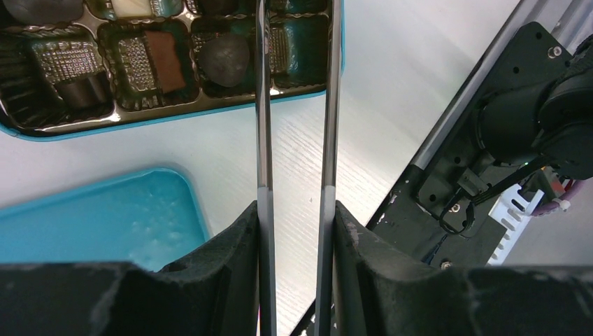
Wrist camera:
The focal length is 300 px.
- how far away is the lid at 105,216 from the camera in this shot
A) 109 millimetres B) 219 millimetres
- B
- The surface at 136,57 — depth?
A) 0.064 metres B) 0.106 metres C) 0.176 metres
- C
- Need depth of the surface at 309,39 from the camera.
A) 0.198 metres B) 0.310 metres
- A
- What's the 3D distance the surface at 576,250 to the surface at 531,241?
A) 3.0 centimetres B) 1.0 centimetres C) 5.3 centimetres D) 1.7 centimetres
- C
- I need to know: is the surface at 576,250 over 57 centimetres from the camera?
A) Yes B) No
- B
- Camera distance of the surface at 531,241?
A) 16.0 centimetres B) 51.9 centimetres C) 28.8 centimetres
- C
